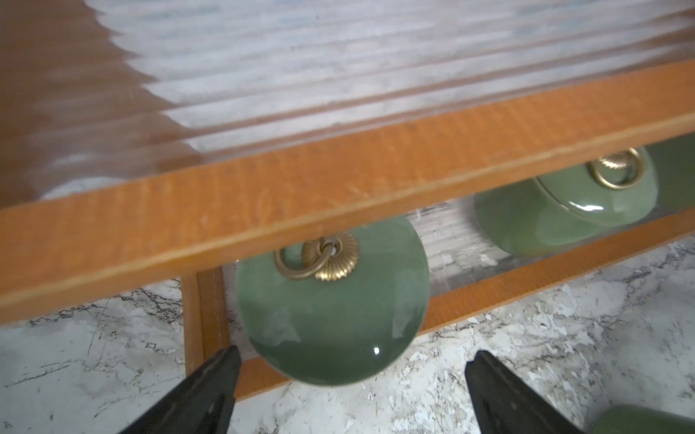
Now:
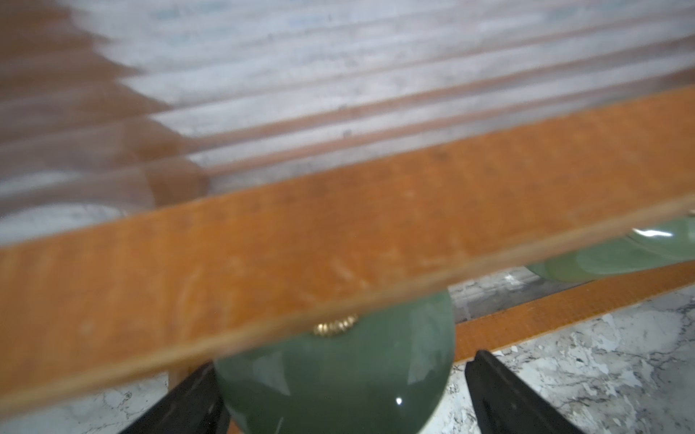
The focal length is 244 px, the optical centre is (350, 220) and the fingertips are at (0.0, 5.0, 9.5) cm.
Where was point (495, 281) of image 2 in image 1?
[471, 260]
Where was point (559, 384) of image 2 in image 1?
[526, 345]
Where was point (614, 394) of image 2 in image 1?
[571, 351]
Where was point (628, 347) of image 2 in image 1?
[583, 312]
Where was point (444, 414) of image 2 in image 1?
[428, 375]
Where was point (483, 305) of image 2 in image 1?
[461, 280]
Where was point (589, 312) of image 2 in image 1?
[548, 281]
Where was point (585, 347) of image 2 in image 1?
[547, 313]
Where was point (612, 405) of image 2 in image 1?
[570, 361]
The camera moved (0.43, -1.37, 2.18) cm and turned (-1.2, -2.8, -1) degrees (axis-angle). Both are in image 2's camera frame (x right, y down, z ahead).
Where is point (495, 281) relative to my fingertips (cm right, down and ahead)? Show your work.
In image 1: (471, 260)
Lens distortion: small
Without the rotation = (471, 260) rotated by (1.2, 2.8, 1) degrees = (485, 258)
Parallax in y = 258 − 281 = -23 px
Pixels from centre = 258 − 220 = 38 px
Depth = (focal length × move down − pixels from centre × move ahead) ÷ parallax = (244 × (-1.37) − 38 × 2.18) ÷ (-23) = (-334.28 − 82.84) ÷ (-23) = -417.12 ÷ (-23) = 18.1 cm
Right of the camera ≈ 10.7 cm
Down from the camera ≈ 4.2 cm
From the fingertips = (right, down, depth) − fingertips = (10.7, 4.2, 18.1) − (0.0, 5.0, 9.5) = (10.7, -0.8, 8.6) cm
Between the fingers? no
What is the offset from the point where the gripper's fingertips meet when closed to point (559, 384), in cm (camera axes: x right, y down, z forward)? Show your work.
In image 1: (526, 345)
Lens distortion: small
Without the rotation = (526, 345) rotated by (1.2, 2.8, 1) degrees = (540, 346)
Parallax in y = 346 − 384 = -38 px
Pixels from centre = 346 − 220 = 126 px
Depth = (focal length × move down − pixels from centre × move ahead) ÷ parallax = (244 × (-1.37) − 126 × 2.18) ÷ (-38) = (-334.28 − 274.68) ÷ (-38) = -608.96 ÷ (-38) = 16.0 cm
Right of the camera ≈ 13.8 cm
Down from the camera ≈ 10.1 cm
From the fingertips = (right, down, depth) − fingertips = (13.8, 10.1, 16.0) − (0.0, 5.0, 9.5) = (13.8, 5.1, 6.5) cm
Between the fingers? no
